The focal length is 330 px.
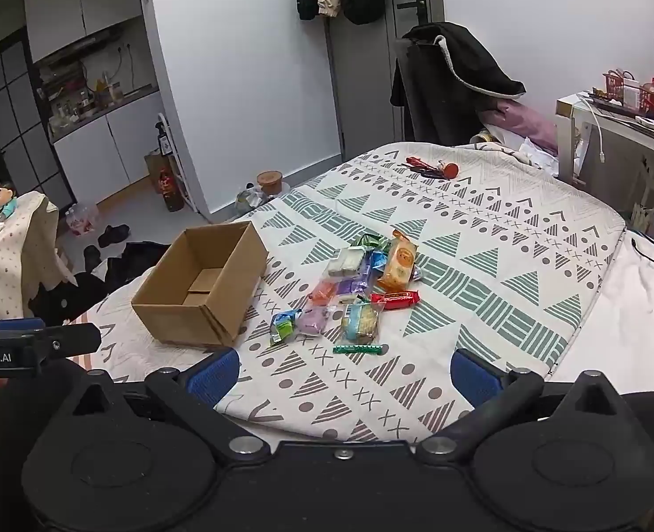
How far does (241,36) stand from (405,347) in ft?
5.316

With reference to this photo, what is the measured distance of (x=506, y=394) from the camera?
7.1cm

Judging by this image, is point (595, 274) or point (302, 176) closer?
point (595, 274)

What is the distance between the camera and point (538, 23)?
2.413 ft

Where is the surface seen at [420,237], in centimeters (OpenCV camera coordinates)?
(17.4, -5.4, 59.7)

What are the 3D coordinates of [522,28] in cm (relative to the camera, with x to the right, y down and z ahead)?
(68.9, -86.6, 80.1)

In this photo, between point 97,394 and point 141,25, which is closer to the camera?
point 97,394

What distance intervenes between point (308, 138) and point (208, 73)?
2.378ft

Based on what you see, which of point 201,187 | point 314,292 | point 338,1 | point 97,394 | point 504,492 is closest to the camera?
point 504,492

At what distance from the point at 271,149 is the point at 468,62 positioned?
1.183 m

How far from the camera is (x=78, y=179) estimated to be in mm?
2019

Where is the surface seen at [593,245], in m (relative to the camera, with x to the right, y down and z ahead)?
(0.514, -0.043, 0.484)

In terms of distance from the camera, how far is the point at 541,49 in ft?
2.599

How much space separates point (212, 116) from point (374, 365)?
4.897ft

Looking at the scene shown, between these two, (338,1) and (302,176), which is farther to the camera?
(302,176)

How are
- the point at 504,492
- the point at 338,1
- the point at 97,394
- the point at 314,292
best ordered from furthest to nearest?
1. the point at 338,1
2. the point at 314,292
3. the point at 97,394
4. the point at 504,492

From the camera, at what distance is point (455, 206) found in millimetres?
662

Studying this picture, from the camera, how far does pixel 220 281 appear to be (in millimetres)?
446

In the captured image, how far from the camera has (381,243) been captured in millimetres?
597

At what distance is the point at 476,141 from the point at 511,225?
46.4 centimetres

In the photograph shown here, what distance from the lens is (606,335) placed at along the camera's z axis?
354mm

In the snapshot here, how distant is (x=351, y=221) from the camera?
2.243 feet

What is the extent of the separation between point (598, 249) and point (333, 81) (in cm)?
173.6
